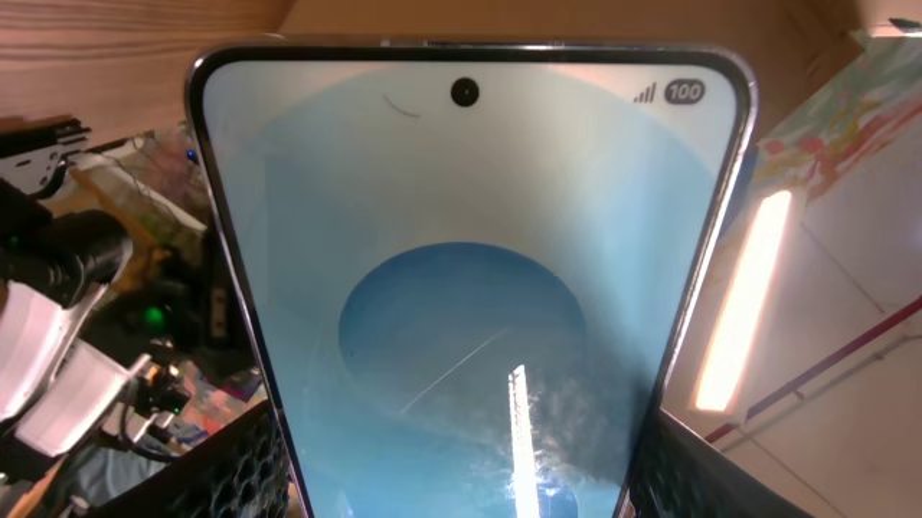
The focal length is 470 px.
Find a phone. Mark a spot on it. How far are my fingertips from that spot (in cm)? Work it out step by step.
Where the fingertips would meet: pixel (457, 425), depth: about 9.5 cm
Phone: pixel (468, 189), depth: about 6.4 cm
Forward = object depth - fingertip depth = 6.4 - 9.5 = -3.1 cm
Right of the fingertips: about 0.2 cm
Down from the fingertips: about -4.3 cm
Distance = sqrt(forward^2 + right^2 + down^2) = sqrt((-3.1)^2 + 0.2^2 + (-4.3)^2) = 5.3 cm
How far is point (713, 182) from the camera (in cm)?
6.2
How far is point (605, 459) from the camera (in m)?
0.089
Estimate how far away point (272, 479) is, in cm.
8.5
